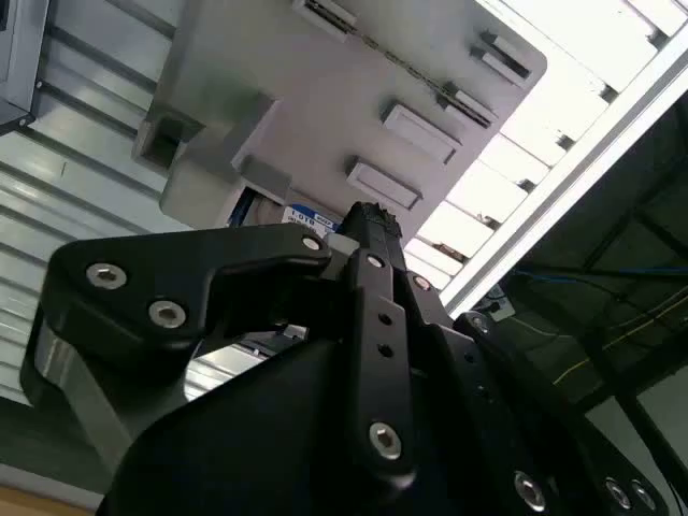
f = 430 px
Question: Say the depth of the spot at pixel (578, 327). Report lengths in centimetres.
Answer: ~143.4 centimetres

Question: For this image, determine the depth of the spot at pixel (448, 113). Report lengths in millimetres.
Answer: ~291 millimetres

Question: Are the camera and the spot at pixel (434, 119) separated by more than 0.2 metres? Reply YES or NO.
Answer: YES

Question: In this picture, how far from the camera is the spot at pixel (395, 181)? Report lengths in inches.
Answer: ~12.3 inches

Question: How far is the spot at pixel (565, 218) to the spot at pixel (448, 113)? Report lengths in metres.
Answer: ~1.103 metres

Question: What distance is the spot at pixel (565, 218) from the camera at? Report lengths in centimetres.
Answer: ~123.1 centimetres

